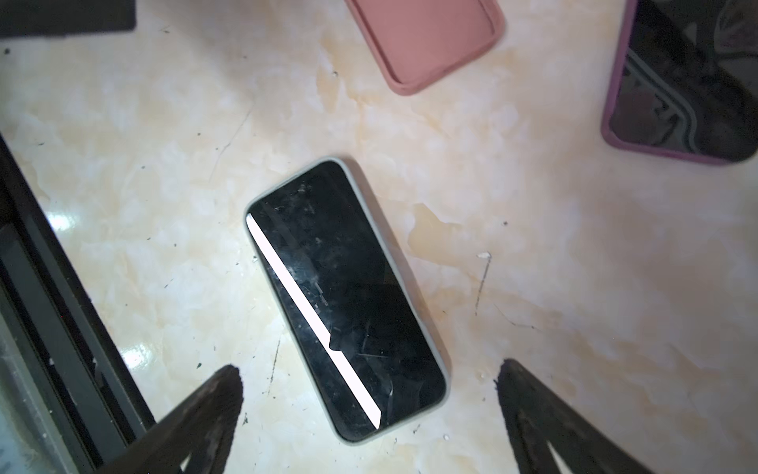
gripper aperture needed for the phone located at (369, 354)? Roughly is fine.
7 centimetres, roughly.

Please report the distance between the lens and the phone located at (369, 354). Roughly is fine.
About 15 centimetres from the camera.

